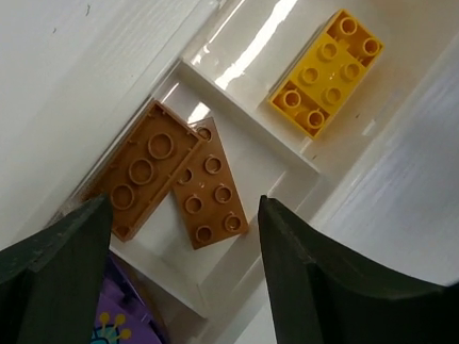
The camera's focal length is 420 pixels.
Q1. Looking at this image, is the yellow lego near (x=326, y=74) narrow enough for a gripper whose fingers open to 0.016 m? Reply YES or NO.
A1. NO

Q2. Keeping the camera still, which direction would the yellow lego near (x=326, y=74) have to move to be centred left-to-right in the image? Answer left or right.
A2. left

